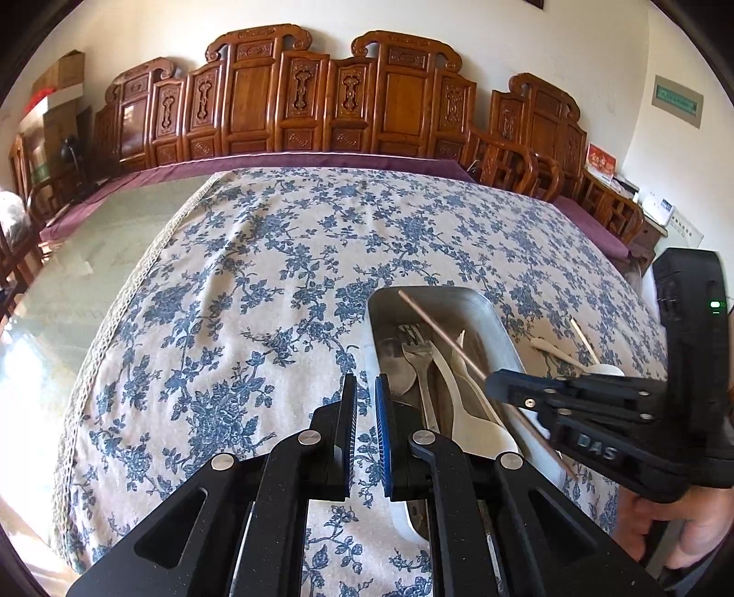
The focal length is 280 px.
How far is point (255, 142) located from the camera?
106.4 cm

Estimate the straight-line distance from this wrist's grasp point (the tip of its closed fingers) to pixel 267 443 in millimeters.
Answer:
120

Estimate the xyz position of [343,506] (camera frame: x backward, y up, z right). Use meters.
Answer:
(-0.168, -0.139, -0.017)

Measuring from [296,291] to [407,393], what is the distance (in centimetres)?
16.9

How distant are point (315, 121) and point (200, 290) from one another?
1118 millimetres

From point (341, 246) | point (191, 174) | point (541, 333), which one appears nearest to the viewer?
point (541, 333)

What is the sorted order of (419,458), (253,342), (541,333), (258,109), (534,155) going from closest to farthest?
(419,458)
(253,342)
(541,333)
(534,155)
(258,109)

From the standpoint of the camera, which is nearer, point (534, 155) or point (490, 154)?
point (534, 155)

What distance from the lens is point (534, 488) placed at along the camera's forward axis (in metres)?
0.051

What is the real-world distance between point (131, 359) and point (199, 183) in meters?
0.499

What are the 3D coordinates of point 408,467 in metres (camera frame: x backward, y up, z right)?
(-0.069, -0.043, 0.012)

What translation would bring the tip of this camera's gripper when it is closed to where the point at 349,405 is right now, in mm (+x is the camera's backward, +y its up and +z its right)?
(35, 2, -6)

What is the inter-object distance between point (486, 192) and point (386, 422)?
728mm

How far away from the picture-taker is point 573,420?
0.096m

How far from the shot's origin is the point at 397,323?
0.274 metres

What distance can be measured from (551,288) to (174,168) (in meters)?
1.471

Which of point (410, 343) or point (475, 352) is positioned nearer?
point (410, 343)

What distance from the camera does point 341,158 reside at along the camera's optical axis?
1.045 metres

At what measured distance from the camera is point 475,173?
107.6 cm

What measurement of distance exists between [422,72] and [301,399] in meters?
1.417

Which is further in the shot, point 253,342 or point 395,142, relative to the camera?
point 395,142

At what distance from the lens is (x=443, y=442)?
0.073 metres

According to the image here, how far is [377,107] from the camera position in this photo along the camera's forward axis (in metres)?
1.034

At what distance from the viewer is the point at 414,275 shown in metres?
0.356

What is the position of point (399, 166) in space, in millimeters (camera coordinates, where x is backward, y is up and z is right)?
(-1033, 590, 135)

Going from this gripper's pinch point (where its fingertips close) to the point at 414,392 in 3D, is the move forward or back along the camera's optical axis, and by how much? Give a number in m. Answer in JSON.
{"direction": "forward", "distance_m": 0.094}

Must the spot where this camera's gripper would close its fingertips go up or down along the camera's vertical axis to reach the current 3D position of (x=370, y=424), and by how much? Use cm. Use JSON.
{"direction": "down", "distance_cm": 5.6}
